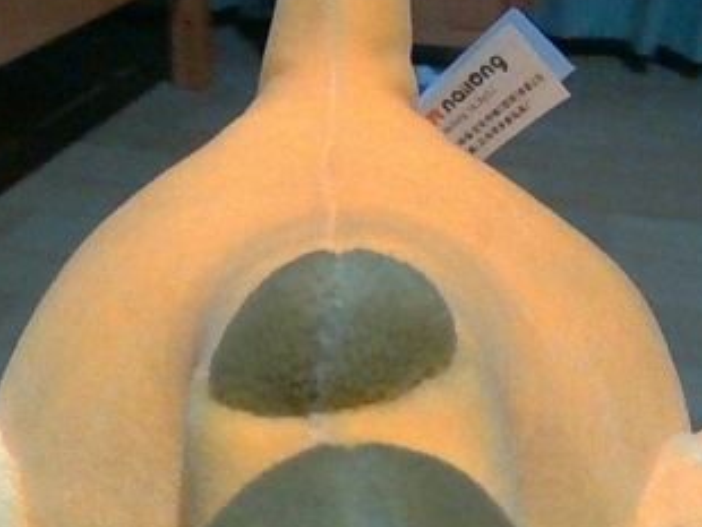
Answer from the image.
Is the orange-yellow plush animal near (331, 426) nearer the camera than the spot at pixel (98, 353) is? yep
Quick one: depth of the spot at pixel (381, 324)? 7.2 cm
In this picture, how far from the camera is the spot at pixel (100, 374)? 11.8 cm
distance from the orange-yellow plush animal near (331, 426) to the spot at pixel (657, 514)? 7.4 cm
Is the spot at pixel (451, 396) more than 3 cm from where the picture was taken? yep
